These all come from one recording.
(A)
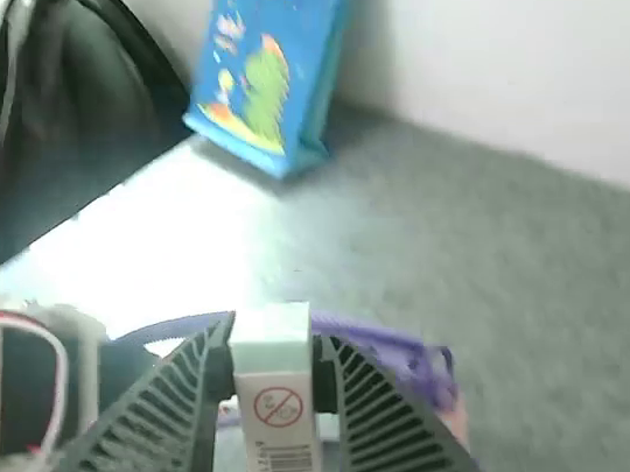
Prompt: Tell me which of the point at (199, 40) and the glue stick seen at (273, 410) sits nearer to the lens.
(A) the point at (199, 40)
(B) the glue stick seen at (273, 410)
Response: B

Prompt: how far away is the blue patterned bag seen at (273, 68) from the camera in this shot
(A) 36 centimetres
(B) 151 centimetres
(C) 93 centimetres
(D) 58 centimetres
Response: D

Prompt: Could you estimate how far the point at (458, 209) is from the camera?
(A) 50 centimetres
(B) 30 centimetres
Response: A

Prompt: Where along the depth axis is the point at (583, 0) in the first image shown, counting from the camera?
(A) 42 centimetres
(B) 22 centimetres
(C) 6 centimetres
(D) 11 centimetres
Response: A

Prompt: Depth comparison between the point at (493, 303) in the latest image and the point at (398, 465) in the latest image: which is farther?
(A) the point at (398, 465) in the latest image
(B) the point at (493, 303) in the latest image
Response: B

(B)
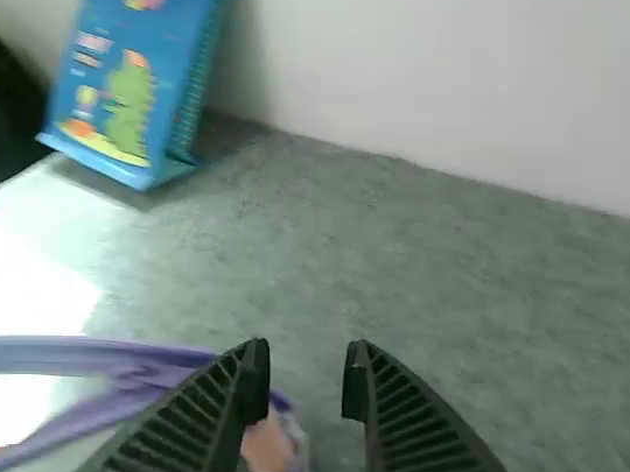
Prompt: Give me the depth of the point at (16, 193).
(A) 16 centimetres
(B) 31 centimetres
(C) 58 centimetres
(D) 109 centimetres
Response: C

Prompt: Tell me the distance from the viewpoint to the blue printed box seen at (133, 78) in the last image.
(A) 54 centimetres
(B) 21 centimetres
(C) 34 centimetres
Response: A

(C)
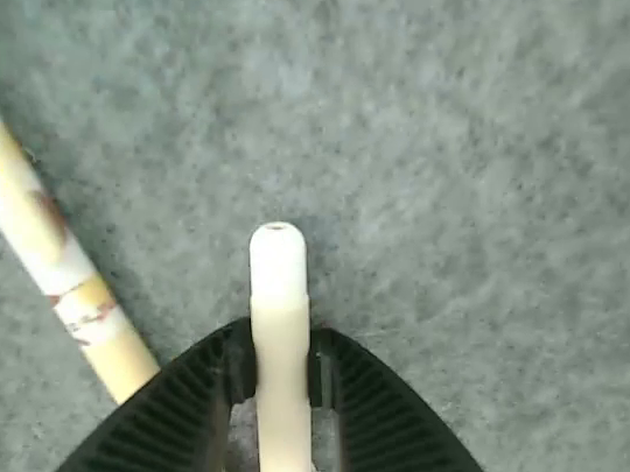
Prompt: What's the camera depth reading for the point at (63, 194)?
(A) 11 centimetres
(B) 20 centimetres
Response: A

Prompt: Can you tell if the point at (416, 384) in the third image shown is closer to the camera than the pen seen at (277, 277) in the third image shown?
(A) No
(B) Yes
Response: A

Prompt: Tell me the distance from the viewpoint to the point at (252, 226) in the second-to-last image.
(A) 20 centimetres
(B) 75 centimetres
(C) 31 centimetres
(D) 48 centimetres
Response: D

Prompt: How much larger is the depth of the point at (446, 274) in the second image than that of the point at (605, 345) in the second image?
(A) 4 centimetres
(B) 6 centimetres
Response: B

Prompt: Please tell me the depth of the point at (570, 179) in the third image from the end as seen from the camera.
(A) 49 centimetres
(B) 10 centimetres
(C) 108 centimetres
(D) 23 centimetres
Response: A

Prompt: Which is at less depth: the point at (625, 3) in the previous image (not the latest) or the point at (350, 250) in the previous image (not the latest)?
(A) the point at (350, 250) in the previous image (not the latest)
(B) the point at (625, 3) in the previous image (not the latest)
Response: B

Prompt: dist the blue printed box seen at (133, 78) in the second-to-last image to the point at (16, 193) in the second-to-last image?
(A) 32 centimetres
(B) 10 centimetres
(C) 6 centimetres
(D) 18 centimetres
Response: D

